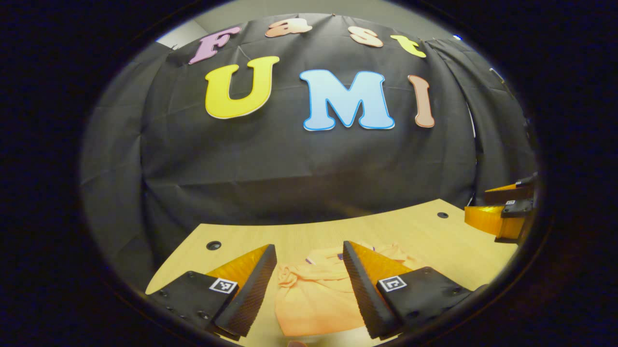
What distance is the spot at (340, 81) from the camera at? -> Around 46.9 cm.
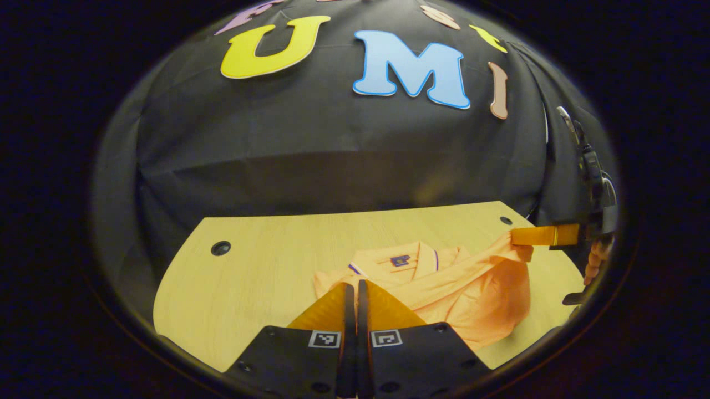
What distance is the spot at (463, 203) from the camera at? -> Around 58.0 cm.
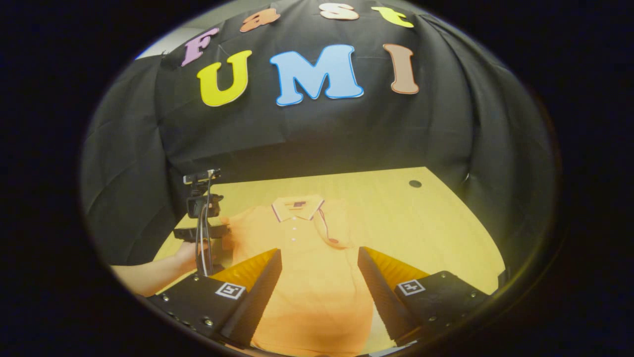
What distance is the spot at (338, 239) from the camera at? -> Around 35.4 cm.
